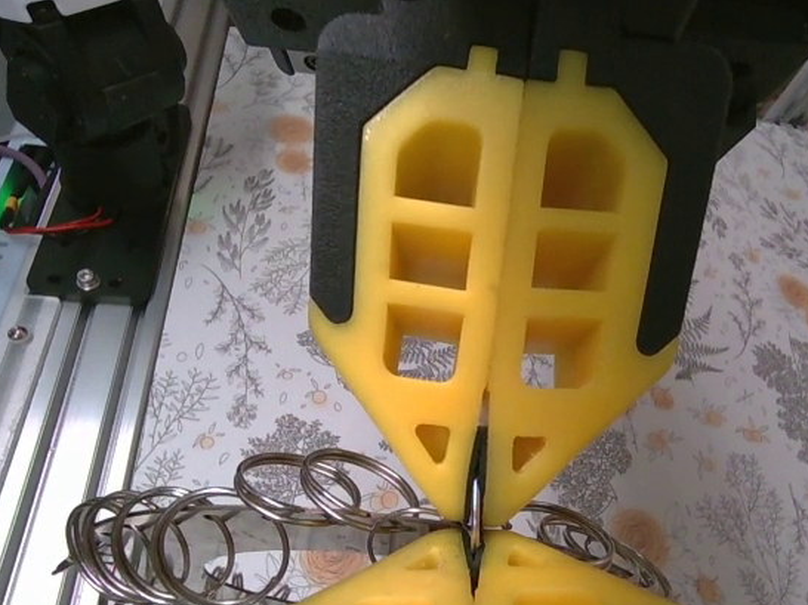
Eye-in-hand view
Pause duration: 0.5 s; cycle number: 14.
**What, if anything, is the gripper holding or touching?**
The gripper's yellow fingertips appear to be closed around a thin, shiny metal piece.

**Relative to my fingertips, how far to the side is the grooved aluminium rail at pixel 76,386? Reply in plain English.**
Estimate: 9.2 inches to the left.

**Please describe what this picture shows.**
The picture shows yellow gripper fingers in black mounts above a surface with a botanical pattern, with several metal rings below and a metal rail on the left.

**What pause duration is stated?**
The stated pause duration is 0.5 s.

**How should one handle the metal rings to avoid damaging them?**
Gently, without bending or stretching them.

